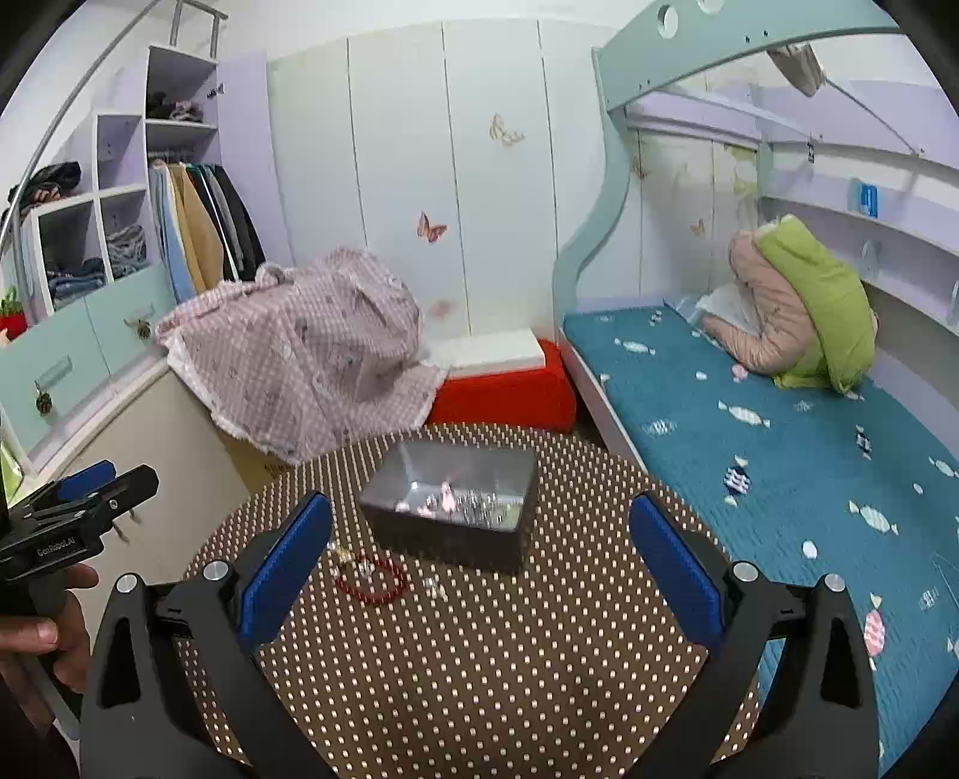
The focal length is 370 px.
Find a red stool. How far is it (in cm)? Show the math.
Position in the image: (524, 398)
Opposite edges: (453, 379), (572, 387)
Apparent size = sqrt((572 - 453)^2 + (387 - 379)^2) = 119 px
Physical size: about 45.0 cm
Depth = focal length * physical size / apparent size = 370 * 45.0 / 119 = 139.9 cm
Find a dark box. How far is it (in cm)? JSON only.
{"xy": [487, 531], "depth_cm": 26.3}
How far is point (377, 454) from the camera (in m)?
0.461
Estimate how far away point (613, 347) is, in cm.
126.9
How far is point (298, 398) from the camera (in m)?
0.850
